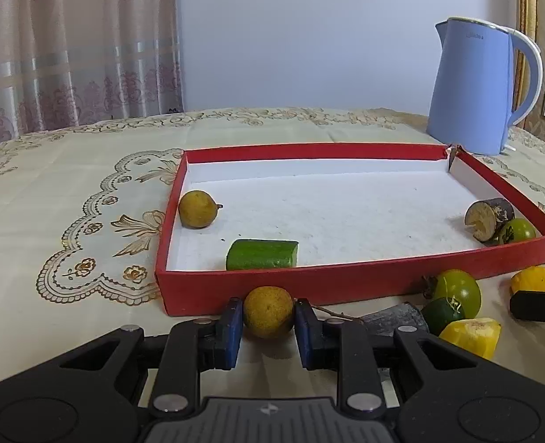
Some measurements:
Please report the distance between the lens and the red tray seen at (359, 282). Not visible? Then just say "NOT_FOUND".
Approx. 7.0in.

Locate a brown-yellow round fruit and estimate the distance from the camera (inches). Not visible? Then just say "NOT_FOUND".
(269, 312), 5.3in

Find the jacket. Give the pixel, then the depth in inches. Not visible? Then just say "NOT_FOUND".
NOT_FOUND

